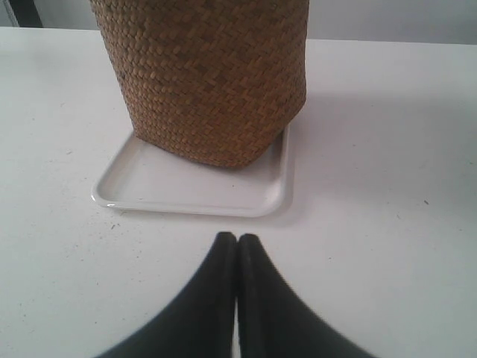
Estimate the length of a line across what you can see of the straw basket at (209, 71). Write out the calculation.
Real span ≈ 20.0 cm
Opposite edges: (119, 83), (305, 83)
Span in the image = 305 − 119 = 186 px
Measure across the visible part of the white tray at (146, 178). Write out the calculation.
Real span ≈ 19.8 cm
Opposite edges: (100, 178), (286, 171)
Span in the image = √((286 − 100)² + (178 − 171)²) = 186 px
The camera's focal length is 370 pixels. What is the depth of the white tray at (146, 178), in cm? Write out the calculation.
Depth = focal length × real span ÷ span in the image = 370 × 19.8 ÷ 186 = 39.4 cm
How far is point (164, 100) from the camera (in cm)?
34.6
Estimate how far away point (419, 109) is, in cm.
47.2
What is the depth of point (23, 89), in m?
0.601
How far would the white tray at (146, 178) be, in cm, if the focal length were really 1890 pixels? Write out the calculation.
Depth = focal length × real span ÷ span in the image = 1890 × 19.8 ÷ 186 = 201.2 cm
